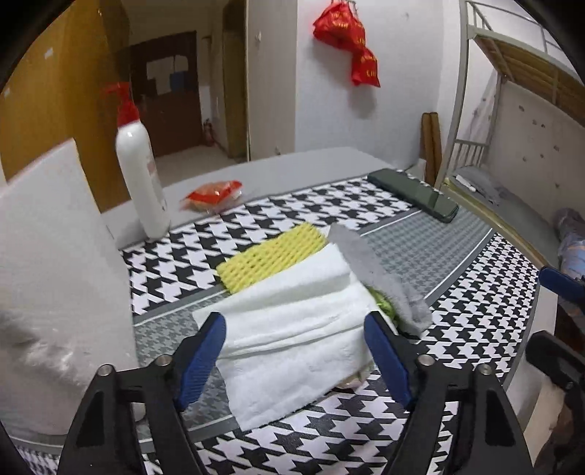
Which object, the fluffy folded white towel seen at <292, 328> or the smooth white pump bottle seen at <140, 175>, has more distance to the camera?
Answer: I'd go with the smooth white pump bottle.
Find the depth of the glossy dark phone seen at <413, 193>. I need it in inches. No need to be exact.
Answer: It's roughly 13 in from the lens.
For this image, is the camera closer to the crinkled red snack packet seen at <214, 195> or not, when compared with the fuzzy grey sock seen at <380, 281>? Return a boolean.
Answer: False
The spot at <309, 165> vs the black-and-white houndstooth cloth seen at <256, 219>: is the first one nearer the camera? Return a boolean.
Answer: False
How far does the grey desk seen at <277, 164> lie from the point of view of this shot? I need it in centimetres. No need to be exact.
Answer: The depth is 41 cm.
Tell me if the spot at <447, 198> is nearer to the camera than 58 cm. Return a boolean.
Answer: True
